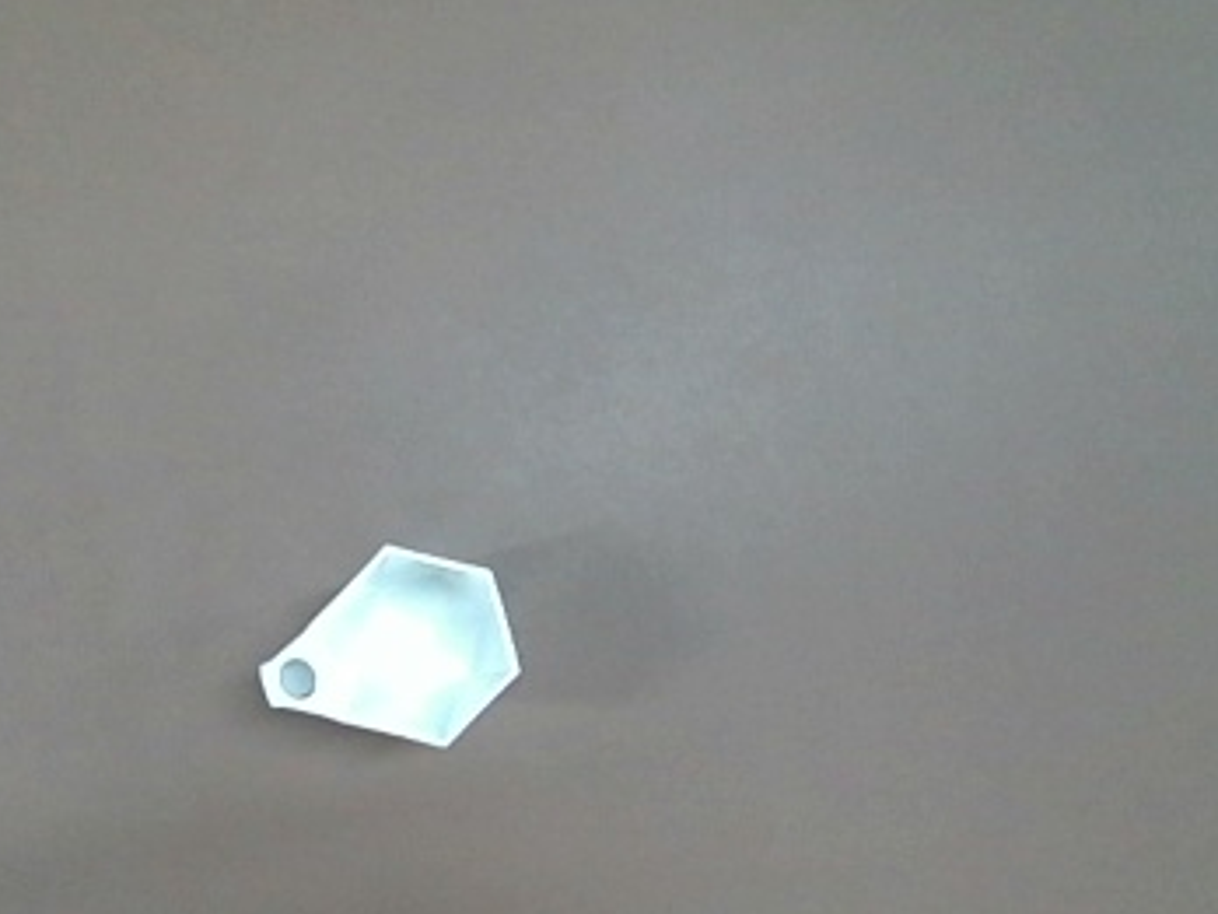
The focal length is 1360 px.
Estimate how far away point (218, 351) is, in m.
0.650
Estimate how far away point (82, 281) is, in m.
0.648
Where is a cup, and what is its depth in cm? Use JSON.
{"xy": [397, 649], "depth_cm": 63.0}
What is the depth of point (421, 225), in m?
0.643
